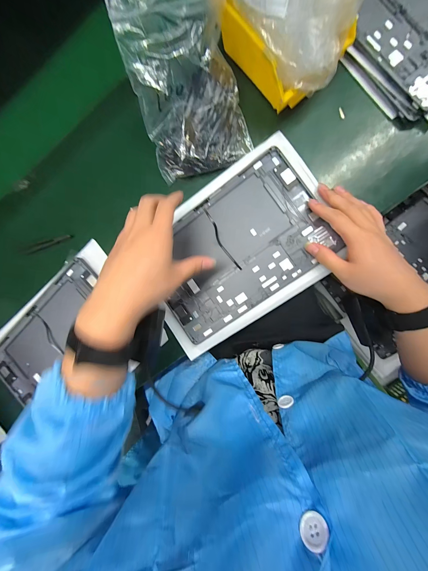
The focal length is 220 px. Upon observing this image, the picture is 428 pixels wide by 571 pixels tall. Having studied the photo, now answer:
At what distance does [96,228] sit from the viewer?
36.6cm

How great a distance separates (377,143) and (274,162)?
142 mm

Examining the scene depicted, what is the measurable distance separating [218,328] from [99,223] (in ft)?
0.866

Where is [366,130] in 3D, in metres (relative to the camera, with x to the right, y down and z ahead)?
(0.206, -0.209, 0.299)

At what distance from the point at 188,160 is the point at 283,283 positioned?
0.213 metres

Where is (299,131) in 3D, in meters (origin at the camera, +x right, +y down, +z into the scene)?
(0.119, -0.215, 0.309)

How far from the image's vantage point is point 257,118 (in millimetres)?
308

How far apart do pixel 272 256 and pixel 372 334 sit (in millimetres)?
165

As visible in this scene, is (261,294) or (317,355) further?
(317,355)

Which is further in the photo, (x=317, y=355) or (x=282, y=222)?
(x=317, y=355)

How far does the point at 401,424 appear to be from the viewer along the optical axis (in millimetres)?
197

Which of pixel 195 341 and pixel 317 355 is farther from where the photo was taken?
pixel 317 355

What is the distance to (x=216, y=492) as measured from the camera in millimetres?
191

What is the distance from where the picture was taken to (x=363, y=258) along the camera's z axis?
0.849 ft

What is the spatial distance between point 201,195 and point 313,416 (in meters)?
0.312

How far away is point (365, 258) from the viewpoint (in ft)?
0.846

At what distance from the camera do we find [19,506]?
18.8 cm

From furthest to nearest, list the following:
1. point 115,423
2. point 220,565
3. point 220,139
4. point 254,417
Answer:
point 220,139
point 254,417
point 115,423
point 220,565

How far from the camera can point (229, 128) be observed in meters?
0.307

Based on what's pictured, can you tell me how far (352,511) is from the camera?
0.156 metres

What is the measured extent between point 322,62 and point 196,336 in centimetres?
36.2

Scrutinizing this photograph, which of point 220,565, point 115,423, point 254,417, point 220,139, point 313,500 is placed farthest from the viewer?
point 220,139

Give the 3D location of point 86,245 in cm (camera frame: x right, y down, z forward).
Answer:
(-20.3, -6.3, 35.2)
